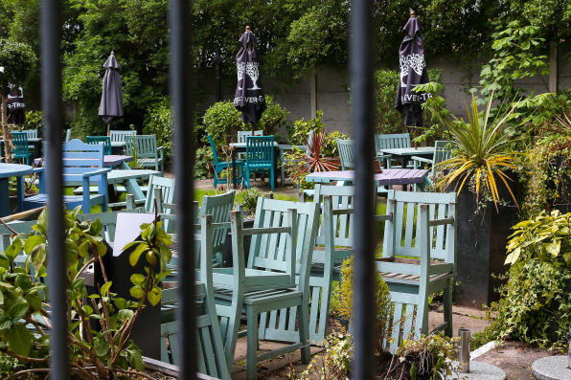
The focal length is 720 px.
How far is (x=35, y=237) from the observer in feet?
5.50

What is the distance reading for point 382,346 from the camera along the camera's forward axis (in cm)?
282

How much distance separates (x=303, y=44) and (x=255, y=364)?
11.2 m

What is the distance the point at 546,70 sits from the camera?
1083 centimetres

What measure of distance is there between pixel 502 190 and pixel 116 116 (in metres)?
7.72

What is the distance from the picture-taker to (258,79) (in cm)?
1089

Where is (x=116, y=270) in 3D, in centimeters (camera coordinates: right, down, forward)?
(-68, 32, 290)

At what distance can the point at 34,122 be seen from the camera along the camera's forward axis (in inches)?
669

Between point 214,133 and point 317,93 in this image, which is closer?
point 214,133

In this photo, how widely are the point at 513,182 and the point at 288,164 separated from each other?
544 centimetres

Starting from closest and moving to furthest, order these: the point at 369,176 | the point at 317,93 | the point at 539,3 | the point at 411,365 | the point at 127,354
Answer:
the point at 369,176 < the point at 127,354 < the point at 411,365 < the point at 539,3 < the point at 317,93

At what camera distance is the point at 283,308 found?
385 centimetres

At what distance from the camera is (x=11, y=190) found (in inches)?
340

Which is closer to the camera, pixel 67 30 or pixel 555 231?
pixel 555 231

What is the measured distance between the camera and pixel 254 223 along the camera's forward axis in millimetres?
4303

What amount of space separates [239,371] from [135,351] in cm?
192

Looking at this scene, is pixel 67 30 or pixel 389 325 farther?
pixel 67 30

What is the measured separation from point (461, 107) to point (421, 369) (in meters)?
10.5

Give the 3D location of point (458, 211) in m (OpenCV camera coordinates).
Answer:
(1.20, 0.15, 4.99)

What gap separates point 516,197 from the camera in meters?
4.83

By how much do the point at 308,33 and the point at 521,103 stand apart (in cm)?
737

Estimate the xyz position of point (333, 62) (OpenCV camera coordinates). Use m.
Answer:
(0.97, -2.55, 14.27)

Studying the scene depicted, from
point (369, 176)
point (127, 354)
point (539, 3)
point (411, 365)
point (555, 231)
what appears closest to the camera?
point (369, 176)
